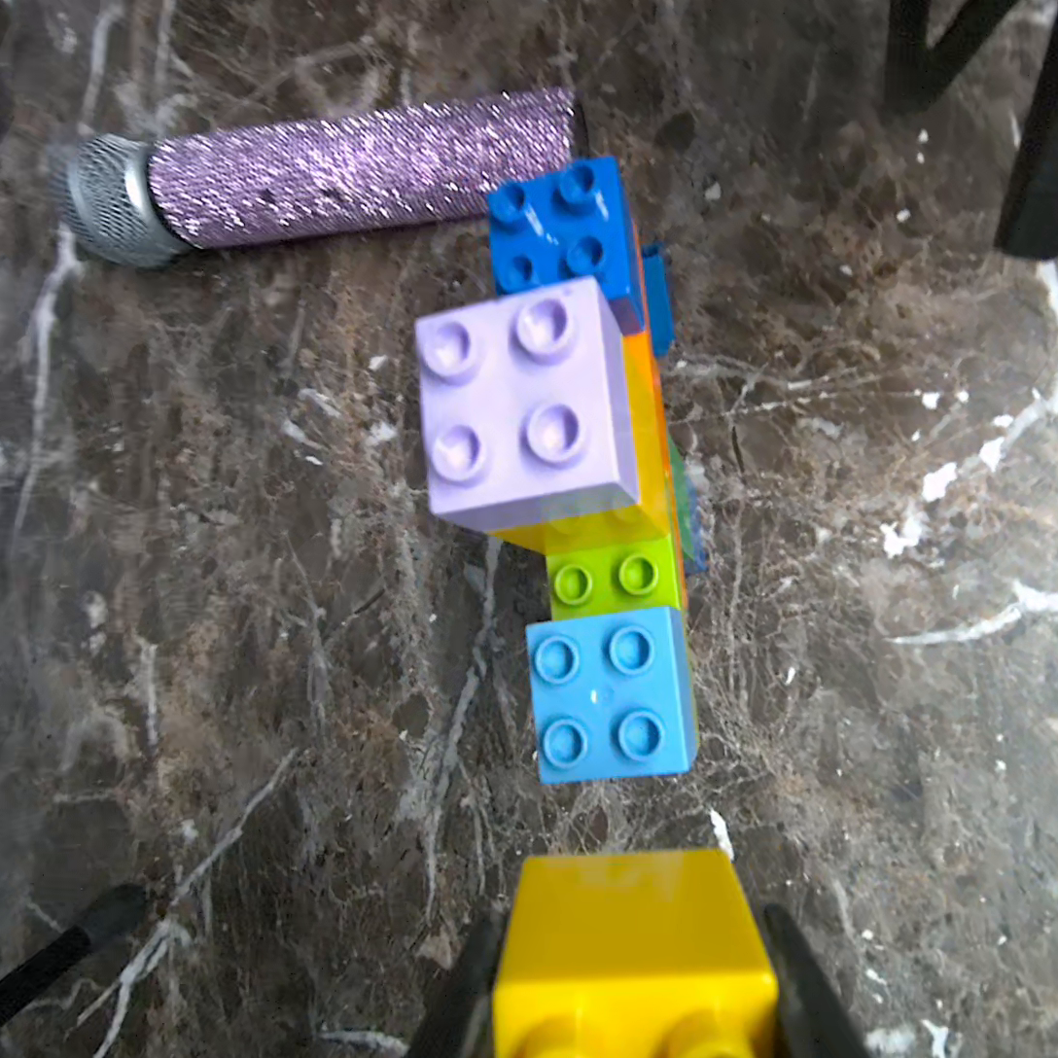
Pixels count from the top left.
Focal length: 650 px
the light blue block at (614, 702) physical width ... 3.3 cm
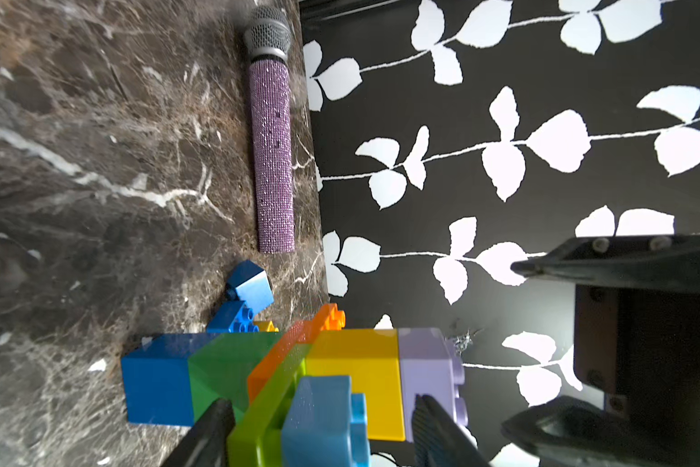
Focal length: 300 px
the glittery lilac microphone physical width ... 3.8 cm
